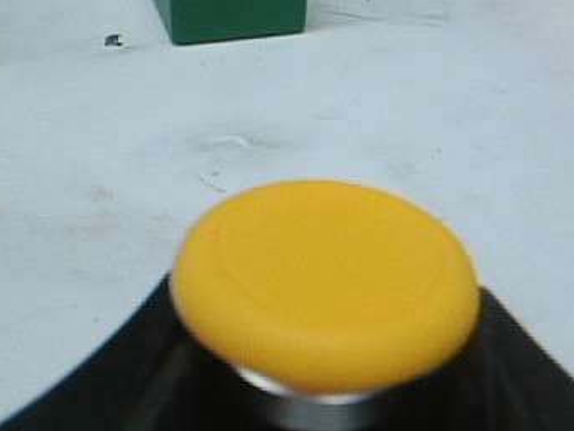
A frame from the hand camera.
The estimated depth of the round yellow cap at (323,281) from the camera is 10.2 centimeters.
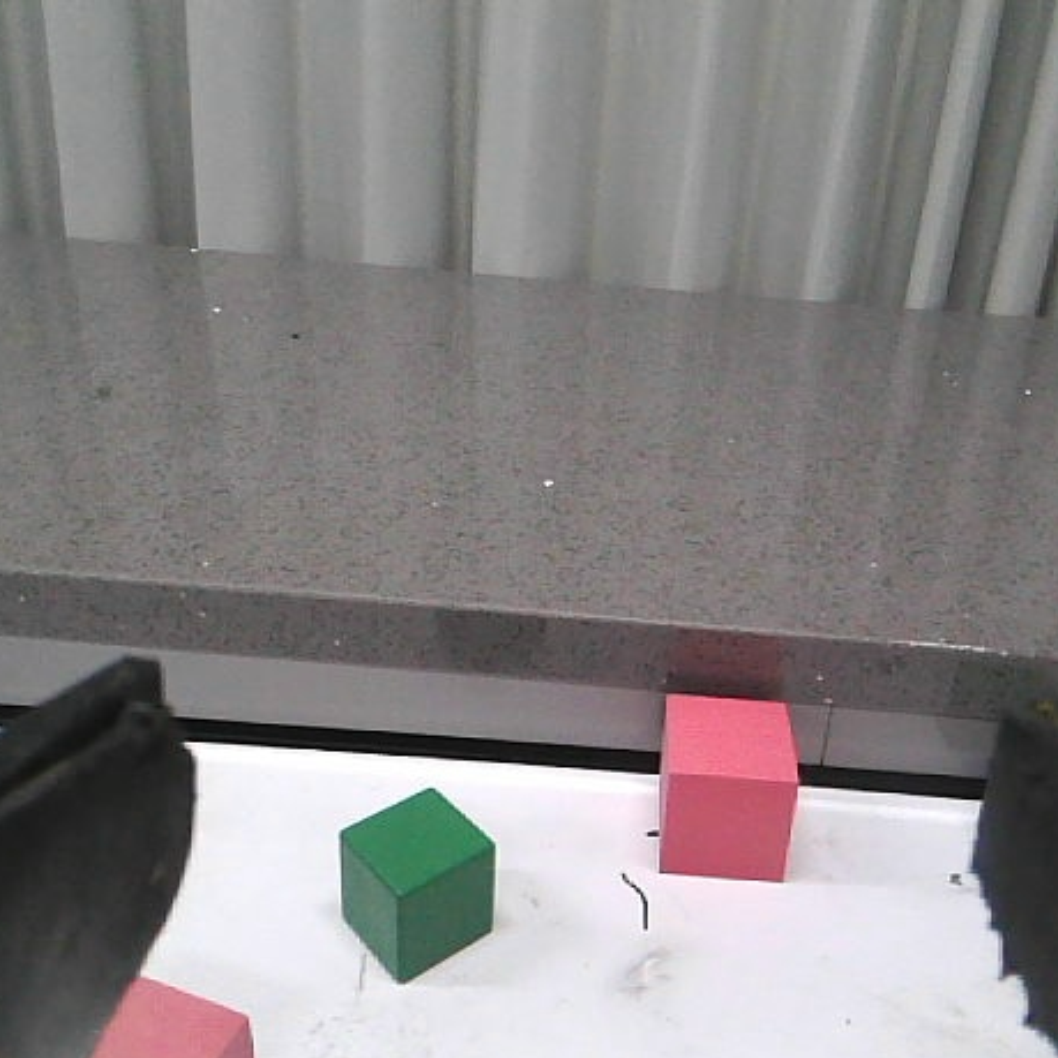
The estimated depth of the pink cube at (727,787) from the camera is 50.8 centimeters.
